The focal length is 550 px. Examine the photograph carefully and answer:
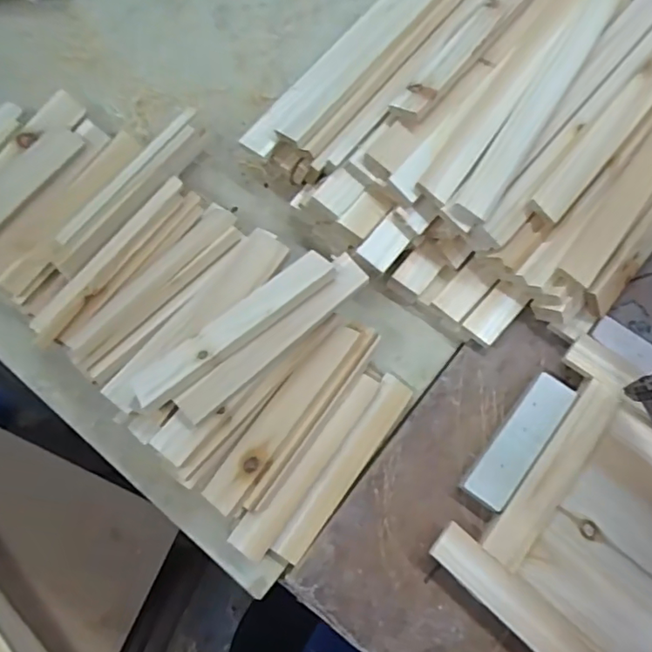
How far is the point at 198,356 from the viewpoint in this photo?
36.2 centimetres

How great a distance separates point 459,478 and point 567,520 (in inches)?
3.15

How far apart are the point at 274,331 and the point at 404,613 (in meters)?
0.217

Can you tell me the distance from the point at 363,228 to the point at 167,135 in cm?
17.9

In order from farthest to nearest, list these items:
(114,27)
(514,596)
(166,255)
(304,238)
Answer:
(114,27)
(304,238)
(166,255)
(514,596)

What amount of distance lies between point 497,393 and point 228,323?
218 mm

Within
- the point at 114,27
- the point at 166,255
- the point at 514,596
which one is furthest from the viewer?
the point at 114,27

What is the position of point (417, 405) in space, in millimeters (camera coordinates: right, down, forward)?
(72, 63, 432)

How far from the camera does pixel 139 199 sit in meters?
0.435

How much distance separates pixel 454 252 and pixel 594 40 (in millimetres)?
226

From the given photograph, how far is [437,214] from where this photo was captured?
434 mm

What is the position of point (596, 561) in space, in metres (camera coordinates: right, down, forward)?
(0.192, 0.167, 0.387)

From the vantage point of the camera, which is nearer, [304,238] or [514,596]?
[514,596]

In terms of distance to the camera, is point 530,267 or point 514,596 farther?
point 530,267

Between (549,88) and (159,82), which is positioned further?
(159,82)

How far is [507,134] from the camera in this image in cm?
44.0

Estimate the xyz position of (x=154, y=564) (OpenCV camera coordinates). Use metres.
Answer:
(-0.206, 0.287, 0.657)

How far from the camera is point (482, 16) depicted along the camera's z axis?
0.469 meters

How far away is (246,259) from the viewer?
415 millimetres

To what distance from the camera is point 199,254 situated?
0.428 m

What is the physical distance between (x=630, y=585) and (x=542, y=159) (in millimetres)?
324

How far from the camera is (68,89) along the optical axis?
49.6 centimetres

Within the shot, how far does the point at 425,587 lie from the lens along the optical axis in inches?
15.28
